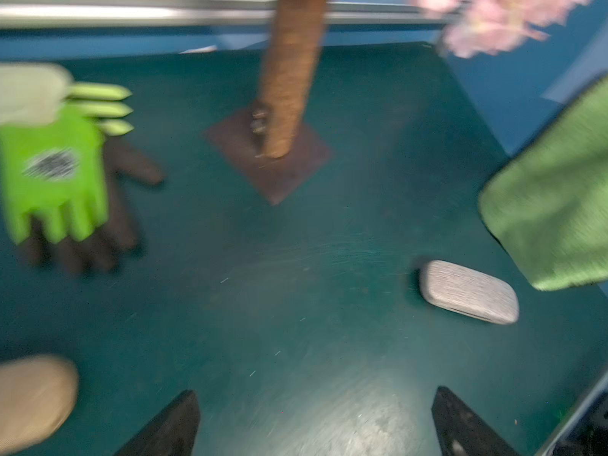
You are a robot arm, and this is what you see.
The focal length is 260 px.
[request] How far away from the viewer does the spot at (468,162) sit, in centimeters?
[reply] I'd estimate 48.1 centimeters.
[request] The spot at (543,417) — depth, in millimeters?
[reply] About 330 millimeters.
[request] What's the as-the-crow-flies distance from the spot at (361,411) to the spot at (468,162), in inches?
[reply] Looks like 17.6 inches.
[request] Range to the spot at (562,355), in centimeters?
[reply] The depth is 37.6 centimeters.
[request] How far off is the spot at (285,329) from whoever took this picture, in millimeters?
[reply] Close to 296 millimeters.
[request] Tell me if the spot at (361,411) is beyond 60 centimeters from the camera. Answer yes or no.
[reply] No.
